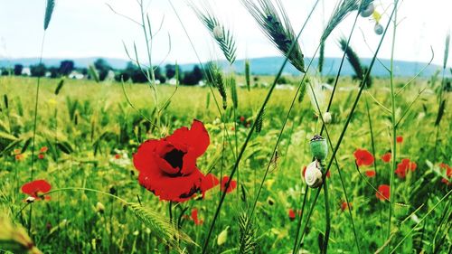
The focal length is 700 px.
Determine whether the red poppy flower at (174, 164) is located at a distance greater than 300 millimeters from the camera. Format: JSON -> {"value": true}
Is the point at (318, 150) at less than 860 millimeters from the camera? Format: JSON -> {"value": true}
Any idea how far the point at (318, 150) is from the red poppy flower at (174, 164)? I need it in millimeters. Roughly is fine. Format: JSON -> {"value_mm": 171}
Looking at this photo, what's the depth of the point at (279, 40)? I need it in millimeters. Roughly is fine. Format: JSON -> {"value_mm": 459}
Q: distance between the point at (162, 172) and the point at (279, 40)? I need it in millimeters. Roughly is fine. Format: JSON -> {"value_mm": 155}
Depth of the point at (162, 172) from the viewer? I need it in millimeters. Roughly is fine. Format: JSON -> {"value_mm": 548}
